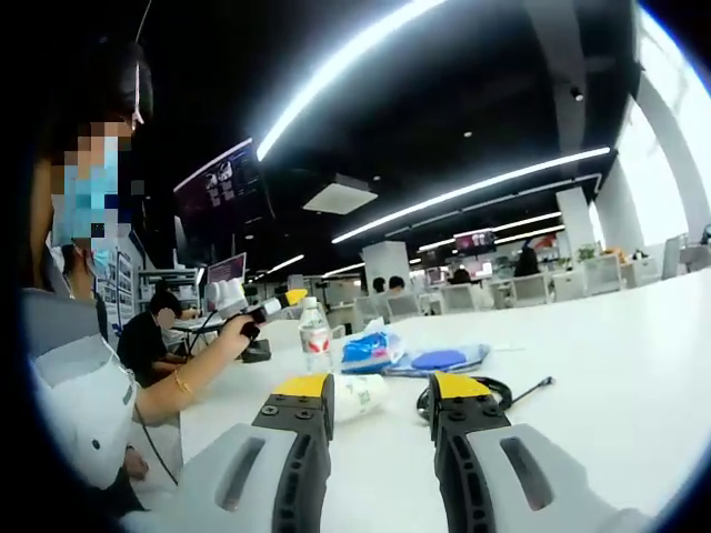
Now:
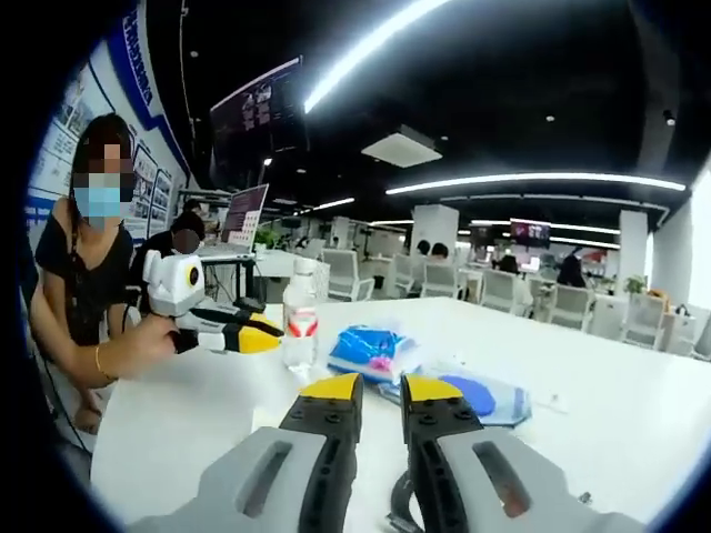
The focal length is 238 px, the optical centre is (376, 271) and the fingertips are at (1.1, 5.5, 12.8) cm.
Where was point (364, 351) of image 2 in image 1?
[365, 349]
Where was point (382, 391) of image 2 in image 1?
[387, 372]
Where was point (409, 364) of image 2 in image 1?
[399, 348]
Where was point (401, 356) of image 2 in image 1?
[392, 345]
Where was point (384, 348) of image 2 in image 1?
[378, 343]
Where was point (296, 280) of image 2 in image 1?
[305, 313]
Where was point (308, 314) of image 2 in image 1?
[321, 334]
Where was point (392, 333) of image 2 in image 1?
[380, 332]
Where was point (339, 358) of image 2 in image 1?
[348, 361]
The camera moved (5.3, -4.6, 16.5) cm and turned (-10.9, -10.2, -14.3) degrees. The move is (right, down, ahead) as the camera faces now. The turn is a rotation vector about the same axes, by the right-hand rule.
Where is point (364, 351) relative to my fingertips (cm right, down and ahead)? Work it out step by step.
Same point in image 1: (365, 349)
Lens distortion: small
Corrected for the turn = (365, 349) rotated by (10.9, 10.2, 14.3) degrees = (394, 302)
Shift in y = 302 - 351 = -49 px
Pixels from centre = 302 - 271 = 31 px
Depth = (focal length × move down - pixels from centre × move ahead) / shift = (238 × (-4.6) - 31 × 16.5) / (-49) = (-1094.8 - 511.5) / (-49) = -1606.3 / (-49) = 32.8 cm
Right of the camera ≈ -1.7 cm
Down from the camera ≈ 11.5 cm
Offset = (right, down, depth) - fingertips = (-1.7, 11.5, 32.8) - (1.1, 5.5, 12.8) = (-2.8, 6.0, 20.0) cm
If I closed now, would that point be between the fingertips? no
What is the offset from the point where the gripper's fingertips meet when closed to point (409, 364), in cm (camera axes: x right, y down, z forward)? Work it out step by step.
Same point in image 1: (399, 348)
Lens distortion: small
Corrected for the turn = (399, 348) rotated by (10.9, 10.2, 14.3) degrees = (426, 310)
Shift in y = 310 - 364 = -54 px
Pixels from centre = 310 - 271 = 39 px
Depth = (focal length × move down - pixels from centre × move ahead) / shift = (238 × (-4.6) - 39 × 16.5) / (-54) = (-1094.8 - 643.5) / (-54) = -1738.3 / (-54) = 32.2 cm
Right of the camera ≈ 4.7 cm
Down from the camera ≈ 13.5 cm
Offset = (right, down, depth) - fingertips = (4.7, 13.5, 32.2) - (1.1, 5.5, 12.8) = (3.6, 8.0, 19.4) cm
If I closed now, would that point be between the fingertips? no
